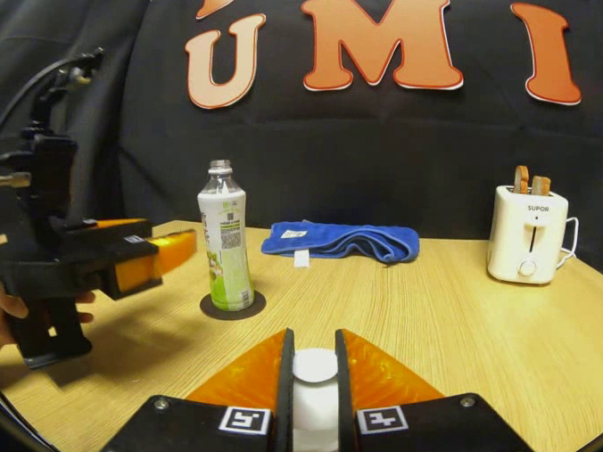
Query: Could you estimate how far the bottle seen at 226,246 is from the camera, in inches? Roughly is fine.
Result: 13 in
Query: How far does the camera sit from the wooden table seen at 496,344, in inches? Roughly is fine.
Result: 10 in
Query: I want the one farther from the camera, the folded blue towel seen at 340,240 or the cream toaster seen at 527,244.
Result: the folded blue towel
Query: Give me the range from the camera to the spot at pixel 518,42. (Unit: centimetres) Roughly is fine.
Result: 34 cm
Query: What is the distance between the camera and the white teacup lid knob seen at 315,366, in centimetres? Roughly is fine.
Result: 12 cm
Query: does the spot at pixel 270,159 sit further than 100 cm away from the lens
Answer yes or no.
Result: no
